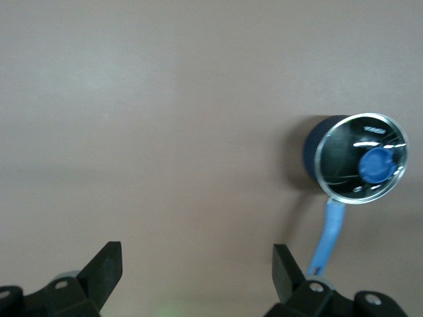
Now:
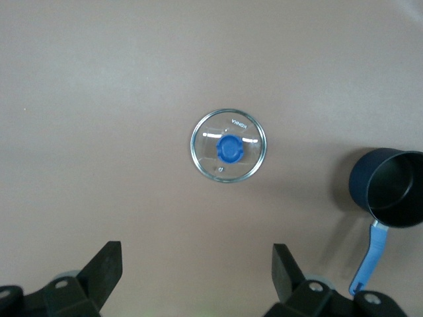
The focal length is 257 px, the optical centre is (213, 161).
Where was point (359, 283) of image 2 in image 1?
[317, 268]
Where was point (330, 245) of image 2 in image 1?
[290, 228]
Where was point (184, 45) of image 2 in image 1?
[98, 17]
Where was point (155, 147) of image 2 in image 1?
[82, 135]
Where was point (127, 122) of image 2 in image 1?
[48, 110]
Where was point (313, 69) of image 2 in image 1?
[248, 31]
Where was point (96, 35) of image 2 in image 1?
out of view
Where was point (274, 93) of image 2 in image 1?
[207, 63]
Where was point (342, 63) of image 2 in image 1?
[279, 22]
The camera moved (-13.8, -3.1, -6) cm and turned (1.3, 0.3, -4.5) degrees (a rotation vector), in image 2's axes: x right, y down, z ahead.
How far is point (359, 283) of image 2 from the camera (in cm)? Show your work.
In image 1: (317, 268)
Lens distortion: small
Without the rotation = (317, 268) rotated by (-1.3, -0.3, 4.5) degrees = (307, 283)
Parallax in x = 307 - 359 = -52 px
Pixels from centre = 307 - 213 = 94 px
Depth = (focal length * move right - pixels from centre * move ahead) / parallax = (257 * (-13.8) - 94 * (-6)) / (-52) = (-3546.6 - (-564)) / (-52) = -2982.6 / (-52) = 57.4 cm
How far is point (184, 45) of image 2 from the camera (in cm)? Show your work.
In image 1: (98, 17)
Lens distortion: small
Without the rotation = (98, 17) rotated by (-1.3, -0.3, 4.5) degrees = (109, 16)
Parallax in x = 109 - 184 = -75 px
Pixels from centre = 109 - 213 = -104 px
Depth = (focal length * move right - pixels from centre * move ahead) / parallax = (257 * (-13.8) - (-104) * (-6)) / (-75) = (-3546.6 - 624) / (-75) = -4170.6 / (-75) = 55.6 cm
